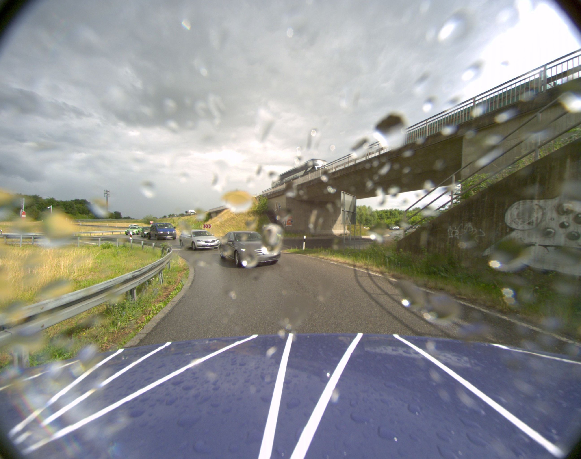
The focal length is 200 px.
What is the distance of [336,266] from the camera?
846 centimetres

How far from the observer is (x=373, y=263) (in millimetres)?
9220

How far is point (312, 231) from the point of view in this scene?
3040cm

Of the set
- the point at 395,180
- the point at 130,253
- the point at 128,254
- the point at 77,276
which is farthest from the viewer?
the point at 395,180

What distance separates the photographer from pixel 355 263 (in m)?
8.98

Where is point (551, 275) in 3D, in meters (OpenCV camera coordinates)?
(5.63, 0.95, 4.43)

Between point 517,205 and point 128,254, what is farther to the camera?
point 128,254

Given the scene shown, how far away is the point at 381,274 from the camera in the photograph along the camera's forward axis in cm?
684

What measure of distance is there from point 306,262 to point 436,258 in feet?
16.7

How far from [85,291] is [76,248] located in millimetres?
15154

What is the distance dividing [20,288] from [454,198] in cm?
1402

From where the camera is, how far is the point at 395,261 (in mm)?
7728

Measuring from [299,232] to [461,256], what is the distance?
23.5 m

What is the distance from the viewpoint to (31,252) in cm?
1438

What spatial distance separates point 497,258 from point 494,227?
802 mm

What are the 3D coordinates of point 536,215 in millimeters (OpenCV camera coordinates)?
(5602, -376, 4662)

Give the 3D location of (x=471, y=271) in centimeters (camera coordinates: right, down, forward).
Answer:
(517, 113, 586)

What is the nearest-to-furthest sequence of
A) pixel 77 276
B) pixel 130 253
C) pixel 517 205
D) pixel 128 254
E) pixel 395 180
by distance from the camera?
pixel 517 205, pixel 77 276, pixel 130 253, pixel 128 254, pixel 395 180

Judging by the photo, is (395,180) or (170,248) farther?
(395,180)

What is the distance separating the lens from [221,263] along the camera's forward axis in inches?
429

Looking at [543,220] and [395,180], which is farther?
[395,180]

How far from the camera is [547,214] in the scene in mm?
4490

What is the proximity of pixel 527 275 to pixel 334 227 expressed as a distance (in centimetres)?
2803
